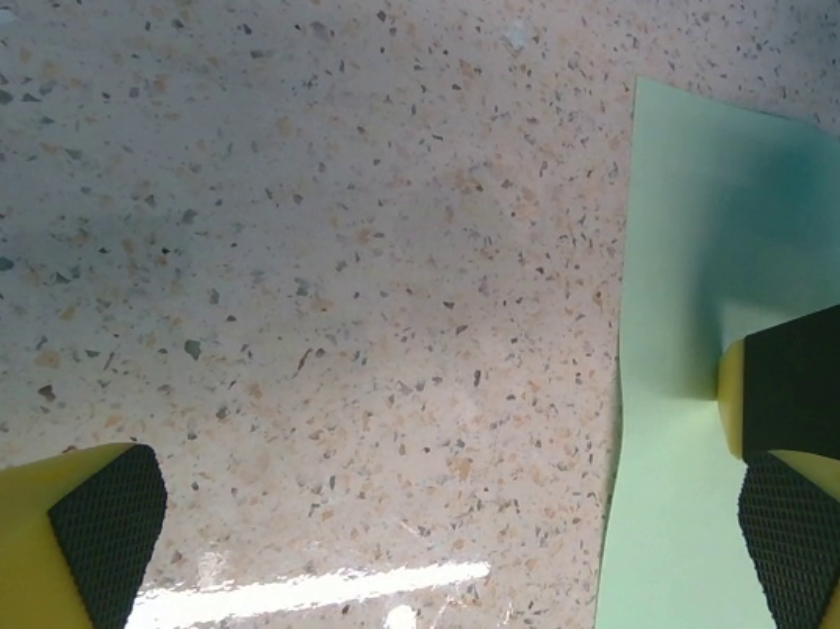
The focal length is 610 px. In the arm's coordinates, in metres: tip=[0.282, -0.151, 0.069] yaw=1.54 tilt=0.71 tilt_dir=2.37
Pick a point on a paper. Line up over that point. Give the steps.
Paper: pixel (764, 222)
Where the gripper would land: (326, 401)
Offset right in the picture ≈ 0.165 m
Offset up in the picture ≈ 0.050 m
Picture right, in the arm's axes = (cos(yaw), sin(yaw)) = (cos(1.54), sin(1.54)) = (0.031, 1.000)
Picture up, in the arm's axes = (-sin(yaw), cos(yaw)) = (-1.000, 0.031)
Move = offset right * picture right + offset up * picture up = 0.165 * (0.031, 1.000) + 0.050 * (-1.000, 0.031) = (-0.045, 0.167) m
New position = tip + move = (0.282, -0.151) + (-0.045, 0.167) = (0.237, 0.016) m
Length of the move = sqrt((-0.045)^2 + 0.167^2) = 0.173 m
Lined up to begin with (within 0.02 m)? 0.173 >= 0.02, so no
